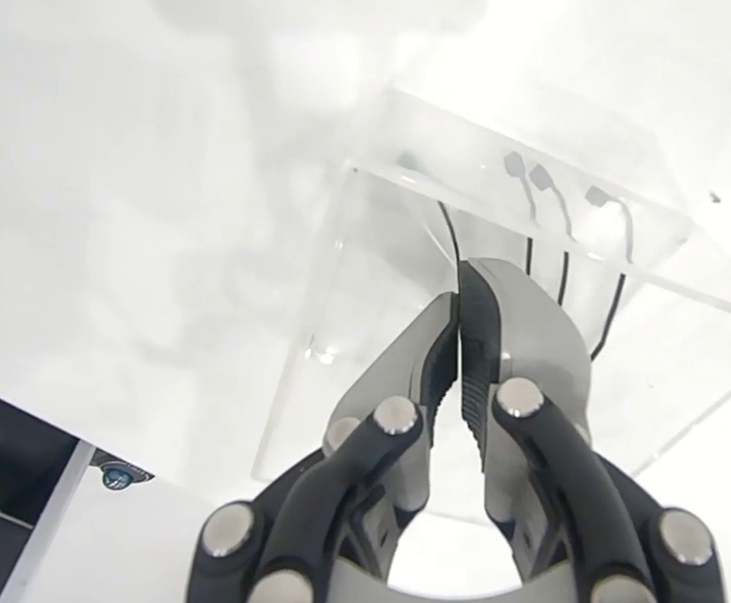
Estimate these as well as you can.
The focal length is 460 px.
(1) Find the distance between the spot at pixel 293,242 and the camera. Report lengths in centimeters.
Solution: That's 13.1cm.
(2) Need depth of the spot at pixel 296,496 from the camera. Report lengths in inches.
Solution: Maybe 3.0in.
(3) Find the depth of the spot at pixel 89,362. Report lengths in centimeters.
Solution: That's 17.3cm.
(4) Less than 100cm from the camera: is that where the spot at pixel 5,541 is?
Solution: yes
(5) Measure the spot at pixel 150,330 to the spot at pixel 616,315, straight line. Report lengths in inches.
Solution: Looks like 5.8in.
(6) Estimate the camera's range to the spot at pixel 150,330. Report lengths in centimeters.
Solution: It's roughly 16.0cm from the lens.
